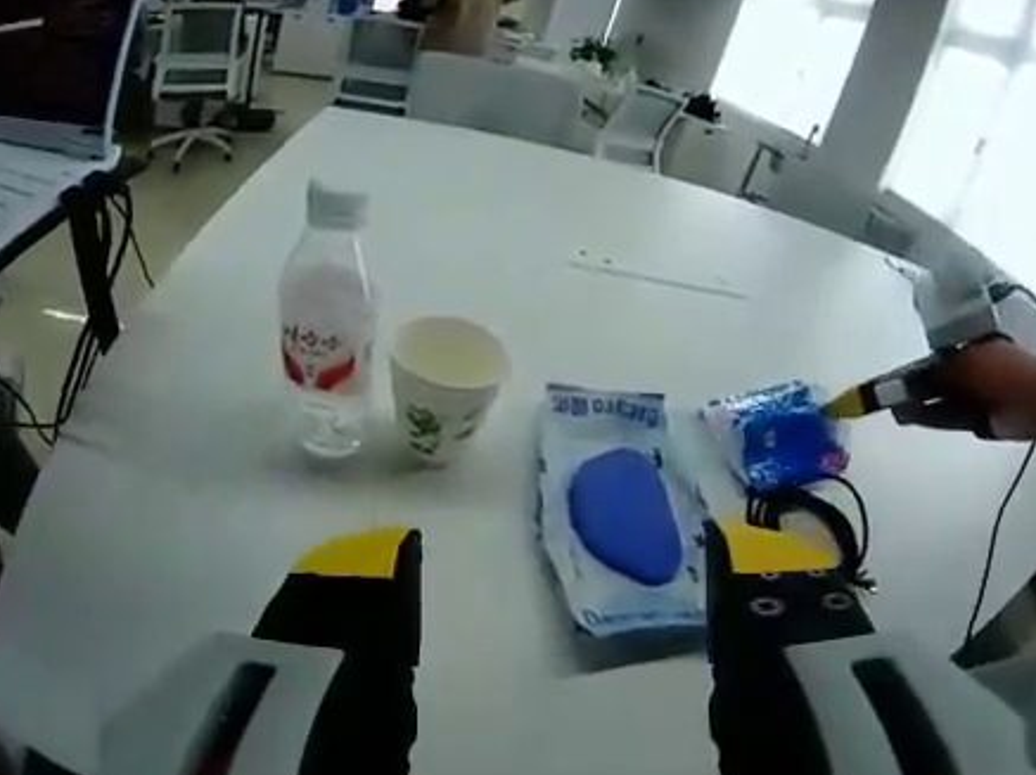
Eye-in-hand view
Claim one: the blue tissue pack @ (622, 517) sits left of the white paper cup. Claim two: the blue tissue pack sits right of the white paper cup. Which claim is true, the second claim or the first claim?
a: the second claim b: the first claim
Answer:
a
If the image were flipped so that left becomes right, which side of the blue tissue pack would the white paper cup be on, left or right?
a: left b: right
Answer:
b
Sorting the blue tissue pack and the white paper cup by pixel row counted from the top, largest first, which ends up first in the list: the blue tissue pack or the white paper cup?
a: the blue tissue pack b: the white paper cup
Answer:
a
